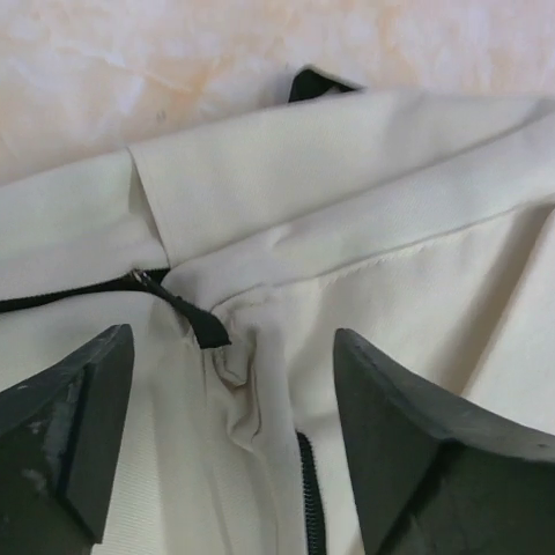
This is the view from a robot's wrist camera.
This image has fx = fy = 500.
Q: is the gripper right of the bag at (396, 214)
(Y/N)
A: N
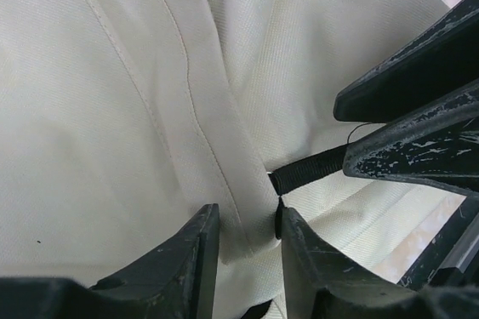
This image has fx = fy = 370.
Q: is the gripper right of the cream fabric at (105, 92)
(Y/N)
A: Y
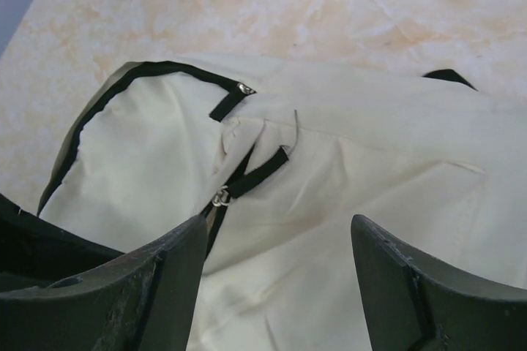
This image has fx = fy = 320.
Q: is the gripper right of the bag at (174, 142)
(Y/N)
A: Y
